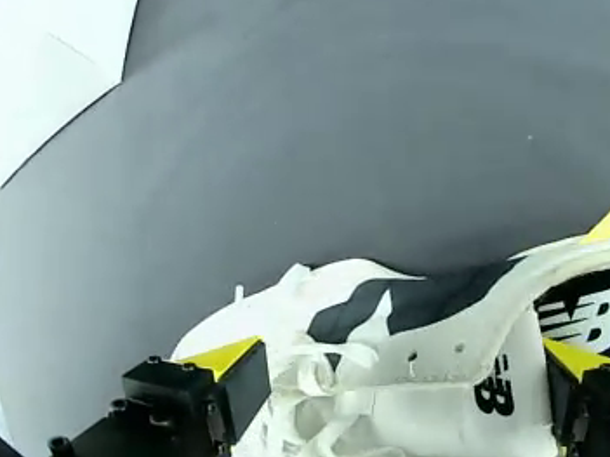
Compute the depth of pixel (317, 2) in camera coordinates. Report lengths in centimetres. around 24.5 centimetres
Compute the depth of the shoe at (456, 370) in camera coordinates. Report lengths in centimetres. around 8.6 centimetres
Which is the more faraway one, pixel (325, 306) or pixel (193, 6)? pixel (193, 6)
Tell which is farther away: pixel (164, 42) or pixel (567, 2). pixel (164, 42)
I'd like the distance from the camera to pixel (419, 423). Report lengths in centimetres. around 9.5 centimetres
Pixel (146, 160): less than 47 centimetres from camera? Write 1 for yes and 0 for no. 1
